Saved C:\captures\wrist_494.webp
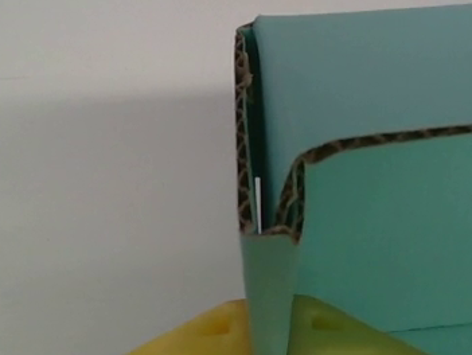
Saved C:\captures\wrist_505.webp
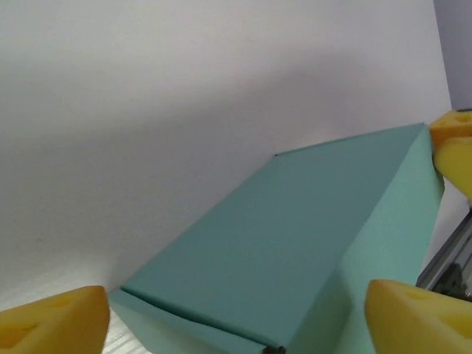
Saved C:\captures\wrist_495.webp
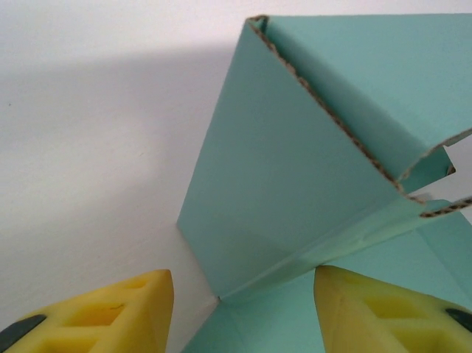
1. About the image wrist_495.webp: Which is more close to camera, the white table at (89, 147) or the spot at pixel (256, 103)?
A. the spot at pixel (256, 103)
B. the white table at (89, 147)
A
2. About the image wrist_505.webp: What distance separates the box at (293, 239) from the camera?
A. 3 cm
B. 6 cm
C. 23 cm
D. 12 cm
D
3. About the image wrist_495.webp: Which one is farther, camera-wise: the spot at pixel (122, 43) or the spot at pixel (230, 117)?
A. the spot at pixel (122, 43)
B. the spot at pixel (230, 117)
A
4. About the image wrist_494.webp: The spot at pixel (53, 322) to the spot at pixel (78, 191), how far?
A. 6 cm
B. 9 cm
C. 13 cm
A
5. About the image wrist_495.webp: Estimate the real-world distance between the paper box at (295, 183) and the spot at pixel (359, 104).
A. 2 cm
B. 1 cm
A
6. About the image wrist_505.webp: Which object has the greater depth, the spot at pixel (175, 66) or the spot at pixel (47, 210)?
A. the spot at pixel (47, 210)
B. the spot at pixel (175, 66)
B
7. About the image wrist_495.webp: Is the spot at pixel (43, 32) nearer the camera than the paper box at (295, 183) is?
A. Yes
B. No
B
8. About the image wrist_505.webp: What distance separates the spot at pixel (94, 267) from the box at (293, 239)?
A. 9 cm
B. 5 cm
A
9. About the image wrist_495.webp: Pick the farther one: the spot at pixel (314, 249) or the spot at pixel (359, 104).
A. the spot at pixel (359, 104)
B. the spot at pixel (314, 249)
B
